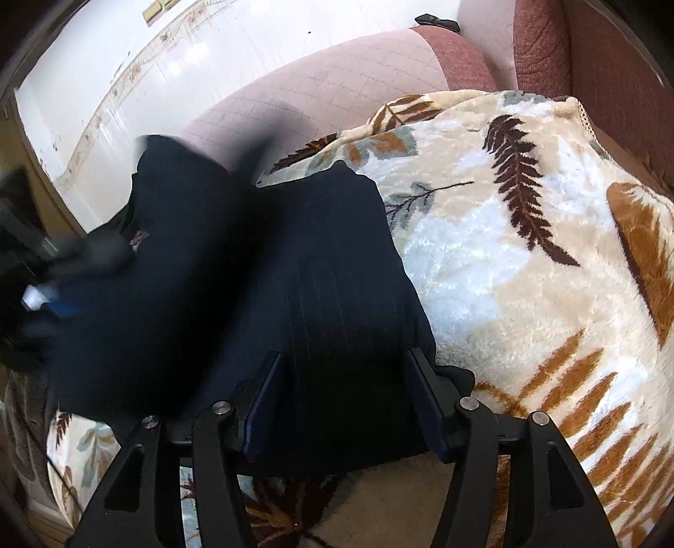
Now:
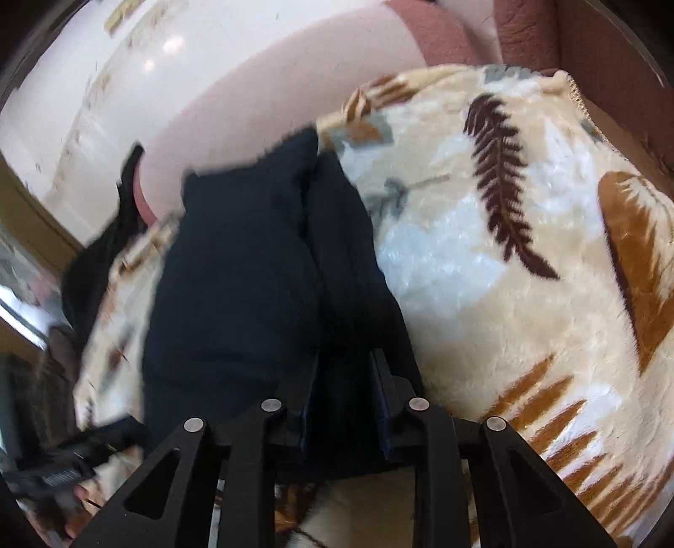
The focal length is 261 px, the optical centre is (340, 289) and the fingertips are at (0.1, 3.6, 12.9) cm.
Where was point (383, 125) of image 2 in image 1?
[408, 138]
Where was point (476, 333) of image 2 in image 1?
[510, 309]
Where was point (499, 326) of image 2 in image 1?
[530, 304]
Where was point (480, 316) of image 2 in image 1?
[512, 295]
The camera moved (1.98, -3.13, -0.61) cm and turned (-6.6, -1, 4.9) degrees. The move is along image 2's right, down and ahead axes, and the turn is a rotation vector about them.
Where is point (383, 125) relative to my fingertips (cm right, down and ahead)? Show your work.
In image 1: (408, 138)
Lens distortion: significant, but it mostly cancels in the depth
Corrected for the turn = (408, 138) rotated by (6.6, 1, -4.9) degrees = (403, 88)
Shift in y = 88 - 125 = -37 px
Pixels from centre = 88 - 289 = -201 px
Depth = (focal length * move down - pixels from centre * move ahead) / shift = (261 * (-3.13) - (-201) * (-0.61)) / (-37) = (-816.93 - 122.61) / (-37) = -939.54 / (-37) = 25.4 cm
Right of the camera: about 5.0 cm
Down from the camera: about -18.9 cm
Offset = (right, down, depth) - fingertips = (5.0, -18.9, 25.4) - (0.1, 3.6, 12.9) = (4.9, -22.5, 12.5) cm
Between the fingers? no
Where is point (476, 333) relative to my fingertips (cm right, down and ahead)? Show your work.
In image 1: (510, 309)
Lens distortion: significant, but it mostly cancels in the depth
Corrected for the turn = (510, 309) rotated by (6.6, 1, -4.9) degrees = (517, 264)
Shift in y = 264 - 333 = -69 px
Pixels from centre = 264 - 289 = -25 px
Depth = (focal length * move down - pixels from centre * move ahead) / shift = (261 * (-3.13) - (-25) * (-0.61)) / (-69) = (-816.93 - 15.25) / (-69) = -832.18 / (-69) = 12.1 cm
Right of the camera: about 7.0 cm
Down from the camera: about 2.3 cm
Offset = (right, down, depth) - fingertips = (7.0, 2.3, 12.1) - (0.1, 3.6, 12.9) = (6.9, -1.3, -0.8) cm
Between the fingers? no
